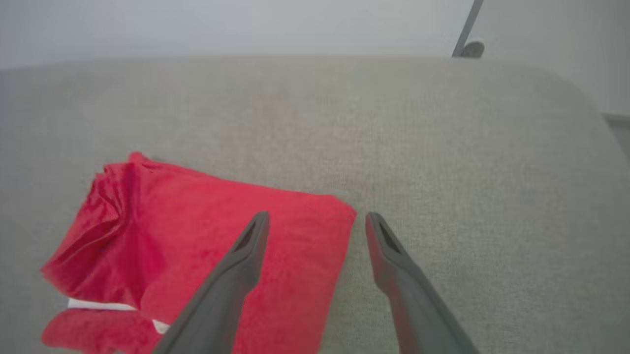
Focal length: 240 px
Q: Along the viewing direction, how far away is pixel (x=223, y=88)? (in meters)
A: approximately 0.31 m
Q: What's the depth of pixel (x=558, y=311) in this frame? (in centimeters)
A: approximately 17 cm
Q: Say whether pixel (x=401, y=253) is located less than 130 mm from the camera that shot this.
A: yep
